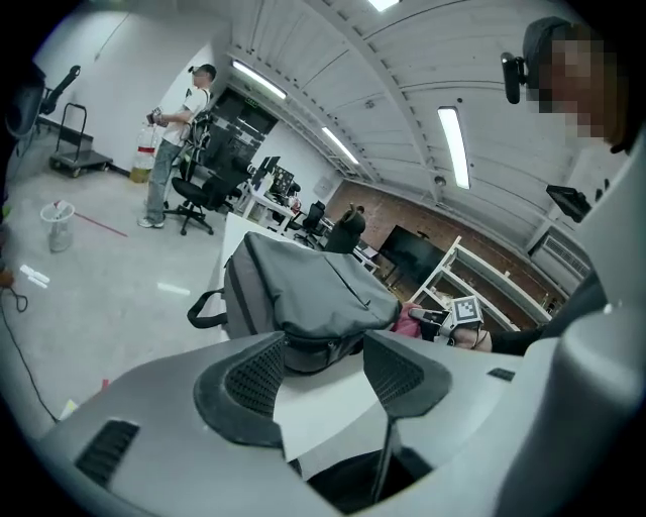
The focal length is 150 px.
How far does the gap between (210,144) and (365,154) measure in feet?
14.636

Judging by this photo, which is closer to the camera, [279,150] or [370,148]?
[370,148]

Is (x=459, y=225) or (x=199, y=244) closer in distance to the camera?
(x=199, y=244)

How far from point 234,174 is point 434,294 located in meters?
3.371

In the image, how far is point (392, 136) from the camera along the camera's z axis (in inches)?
89.65

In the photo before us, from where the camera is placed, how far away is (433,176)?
2319mm

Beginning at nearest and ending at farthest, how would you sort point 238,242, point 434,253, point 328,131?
point 238,242
point 434,253
point 328,131

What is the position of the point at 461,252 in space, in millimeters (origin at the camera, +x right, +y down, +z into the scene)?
(2196, -78, 1967)

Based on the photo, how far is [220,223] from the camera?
2.119 meters

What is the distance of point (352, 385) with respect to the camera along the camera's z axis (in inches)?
10.29

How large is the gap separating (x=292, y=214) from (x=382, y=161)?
293.5cm

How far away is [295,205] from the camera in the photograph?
2886 millimetres

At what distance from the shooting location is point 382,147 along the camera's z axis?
2828mm

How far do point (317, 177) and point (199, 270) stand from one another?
4.901 m

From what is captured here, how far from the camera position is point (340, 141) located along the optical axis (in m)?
2.968

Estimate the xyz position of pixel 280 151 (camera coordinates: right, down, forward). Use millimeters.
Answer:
(-1385, -3307, 4118)

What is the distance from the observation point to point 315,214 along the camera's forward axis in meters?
4.082

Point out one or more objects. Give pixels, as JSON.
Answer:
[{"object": "person", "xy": [172, 141]}]
